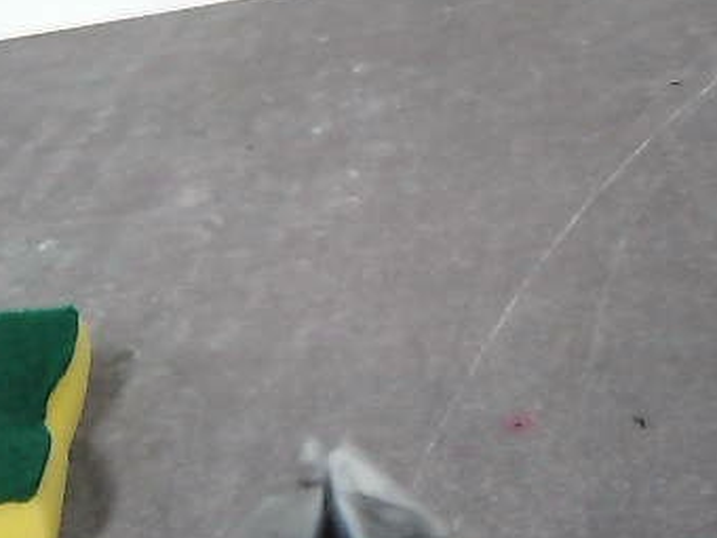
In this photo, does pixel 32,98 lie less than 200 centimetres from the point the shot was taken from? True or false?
true
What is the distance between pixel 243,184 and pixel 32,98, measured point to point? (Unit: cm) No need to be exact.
26 centimetres
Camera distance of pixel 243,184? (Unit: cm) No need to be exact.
49 centimetres
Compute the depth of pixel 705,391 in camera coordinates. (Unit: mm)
303 millimetres
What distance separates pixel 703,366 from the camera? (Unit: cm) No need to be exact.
31 centimetres
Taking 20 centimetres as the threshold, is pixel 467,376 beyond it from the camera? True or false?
true
